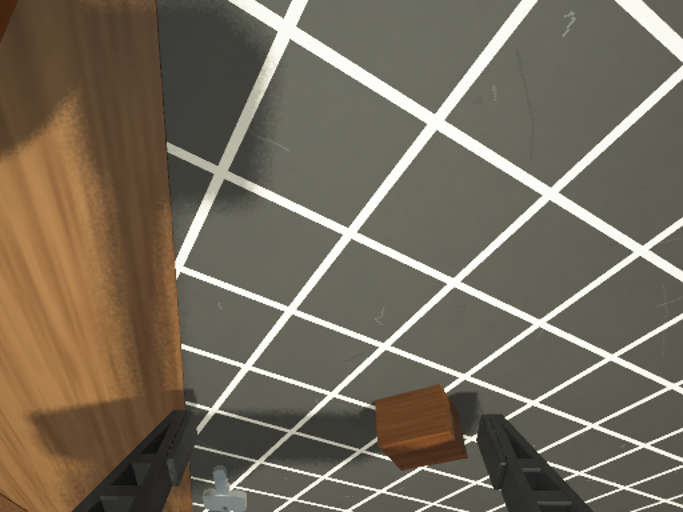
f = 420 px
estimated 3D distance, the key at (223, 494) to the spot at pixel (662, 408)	7.4 inches
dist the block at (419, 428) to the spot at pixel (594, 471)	4.4 inches
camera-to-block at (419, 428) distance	5.3 inches
